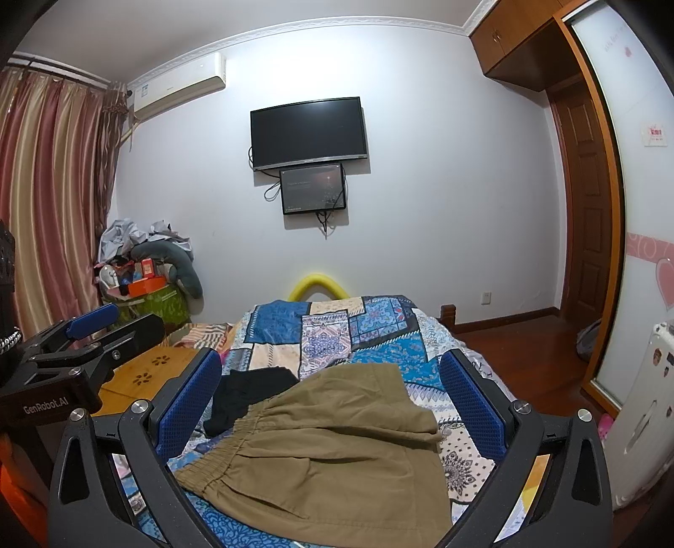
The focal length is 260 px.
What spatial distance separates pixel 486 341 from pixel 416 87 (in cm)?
188.5

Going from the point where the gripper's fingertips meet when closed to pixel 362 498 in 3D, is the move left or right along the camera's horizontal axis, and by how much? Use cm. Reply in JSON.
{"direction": "right", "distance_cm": 4.0}

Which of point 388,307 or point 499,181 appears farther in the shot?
point 499,181

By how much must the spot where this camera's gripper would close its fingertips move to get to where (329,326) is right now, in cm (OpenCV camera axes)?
(-0.3, 12.9, 78.9)

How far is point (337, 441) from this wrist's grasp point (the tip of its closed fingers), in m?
0.304

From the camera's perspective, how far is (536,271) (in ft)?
5.473

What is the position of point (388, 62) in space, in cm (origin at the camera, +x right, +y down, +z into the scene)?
(42.3, -155.7, 134.8)

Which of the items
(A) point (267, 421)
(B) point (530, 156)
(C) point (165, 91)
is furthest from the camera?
(B) point (530, 156)

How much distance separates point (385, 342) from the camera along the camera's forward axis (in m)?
0.795

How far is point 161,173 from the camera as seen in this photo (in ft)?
5.241

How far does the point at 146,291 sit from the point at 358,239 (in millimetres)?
1412

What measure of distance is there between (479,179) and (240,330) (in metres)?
1.772

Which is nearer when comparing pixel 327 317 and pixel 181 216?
pixel 327 317

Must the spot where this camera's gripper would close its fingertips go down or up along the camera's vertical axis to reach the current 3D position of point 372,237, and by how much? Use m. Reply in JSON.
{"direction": "up", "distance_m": 0.306}

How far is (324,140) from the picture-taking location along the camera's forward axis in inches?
57.38

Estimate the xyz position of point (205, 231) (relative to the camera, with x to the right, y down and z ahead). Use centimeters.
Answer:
(-88.9, -34.5, 169.5)

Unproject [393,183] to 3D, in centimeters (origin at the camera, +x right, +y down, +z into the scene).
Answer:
(41.5, -62.0, 157.4)

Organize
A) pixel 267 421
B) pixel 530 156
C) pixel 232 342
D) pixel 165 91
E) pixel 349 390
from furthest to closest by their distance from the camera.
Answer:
pixel 530 156
pixel 165 91
pixel 232 342
pixel 349 390
pixel 267 421

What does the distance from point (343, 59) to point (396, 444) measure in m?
2.091

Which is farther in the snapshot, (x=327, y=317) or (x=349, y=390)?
(x=327, y=317)

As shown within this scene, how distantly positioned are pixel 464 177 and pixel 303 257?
1.248m

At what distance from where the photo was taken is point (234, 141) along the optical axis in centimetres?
154.0

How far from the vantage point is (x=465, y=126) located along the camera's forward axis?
144.2 centimetres

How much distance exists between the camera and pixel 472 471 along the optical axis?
0.990 ft

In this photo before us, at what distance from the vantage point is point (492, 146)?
4.797 ft

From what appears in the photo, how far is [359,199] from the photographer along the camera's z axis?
160.8cm

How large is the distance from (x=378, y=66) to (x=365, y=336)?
1786mm
